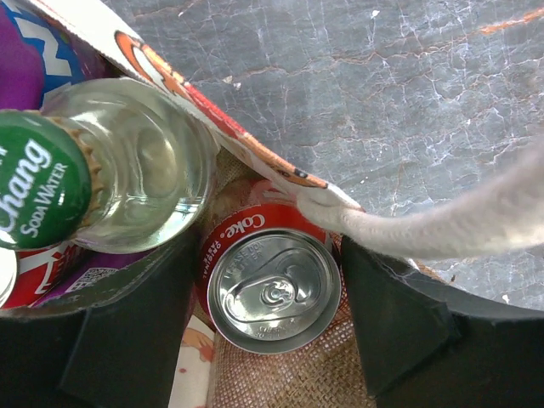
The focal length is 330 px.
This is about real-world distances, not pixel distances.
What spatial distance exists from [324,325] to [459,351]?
0.256 ft

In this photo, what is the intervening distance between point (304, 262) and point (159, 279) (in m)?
0.055

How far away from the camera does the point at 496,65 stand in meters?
0.243

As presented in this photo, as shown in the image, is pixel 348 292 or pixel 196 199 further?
pixel 348 292

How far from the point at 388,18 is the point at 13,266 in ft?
0.829

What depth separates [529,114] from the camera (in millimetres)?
255

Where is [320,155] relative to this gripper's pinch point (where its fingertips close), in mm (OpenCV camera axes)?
(37, -53, 90)

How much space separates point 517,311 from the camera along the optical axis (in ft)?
0.225

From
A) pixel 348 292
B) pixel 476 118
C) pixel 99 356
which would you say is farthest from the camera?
pixel 476 118

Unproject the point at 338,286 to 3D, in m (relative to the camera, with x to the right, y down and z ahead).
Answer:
(0.027, 0.033, 0.133)

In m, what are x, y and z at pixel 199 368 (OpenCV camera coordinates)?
(-0.043, 0.096, 0.194)

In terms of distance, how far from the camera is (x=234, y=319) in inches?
5.12

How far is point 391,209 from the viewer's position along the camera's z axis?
0.256m

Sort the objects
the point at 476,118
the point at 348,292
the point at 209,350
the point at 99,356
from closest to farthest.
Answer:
the point at 99,356
the point at 348,292
the point at 209,350
the point at 476,118

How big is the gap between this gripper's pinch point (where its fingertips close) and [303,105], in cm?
12.1

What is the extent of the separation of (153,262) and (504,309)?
0.309 ft

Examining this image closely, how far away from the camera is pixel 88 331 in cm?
6.2

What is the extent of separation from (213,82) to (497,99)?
0.212 meters

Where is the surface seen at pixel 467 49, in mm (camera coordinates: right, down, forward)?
(142, -113, 238)

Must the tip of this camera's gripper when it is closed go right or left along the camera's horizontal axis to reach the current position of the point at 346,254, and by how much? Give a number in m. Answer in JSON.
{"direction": "right", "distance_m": 0.033}

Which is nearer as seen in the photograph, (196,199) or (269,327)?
(196,199)

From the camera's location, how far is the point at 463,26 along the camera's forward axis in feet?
0.769

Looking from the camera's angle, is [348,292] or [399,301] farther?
[348,292]

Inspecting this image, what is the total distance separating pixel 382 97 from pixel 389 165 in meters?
0.050

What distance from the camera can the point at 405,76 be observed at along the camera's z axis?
23.6cm

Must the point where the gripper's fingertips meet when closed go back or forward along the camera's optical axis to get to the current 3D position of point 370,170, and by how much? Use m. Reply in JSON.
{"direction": "forward", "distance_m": 0.097}

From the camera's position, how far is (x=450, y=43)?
0.773 ft
